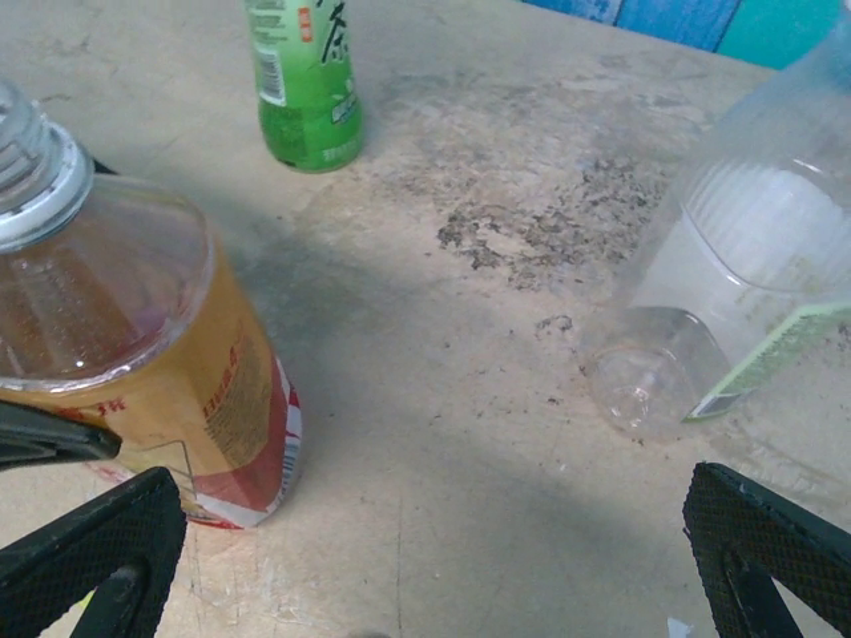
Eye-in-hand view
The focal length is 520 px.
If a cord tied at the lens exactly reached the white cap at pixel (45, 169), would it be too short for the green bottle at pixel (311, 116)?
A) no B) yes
B) yes
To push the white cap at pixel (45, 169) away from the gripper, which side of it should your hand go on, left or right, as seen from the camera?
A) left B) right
B) right
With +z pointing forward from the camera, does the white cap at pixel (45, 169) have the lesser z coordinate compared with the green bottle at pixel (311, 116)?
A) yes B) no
A) yes
